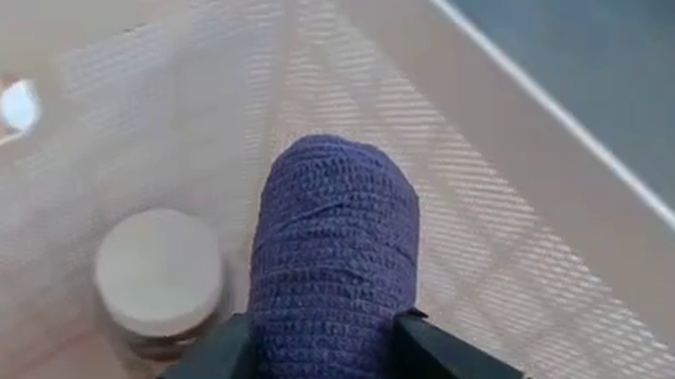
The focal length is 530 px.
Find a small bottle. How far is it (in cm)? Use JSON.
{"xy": [160, 274], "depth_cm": 21.3}
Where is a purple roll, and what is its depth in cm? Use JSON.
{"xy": [332, 296], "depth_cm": 9.9}
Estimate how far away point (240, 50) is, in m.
0.206
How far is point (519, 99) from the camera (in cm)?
14.7
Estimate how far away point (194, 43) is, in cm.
19.3
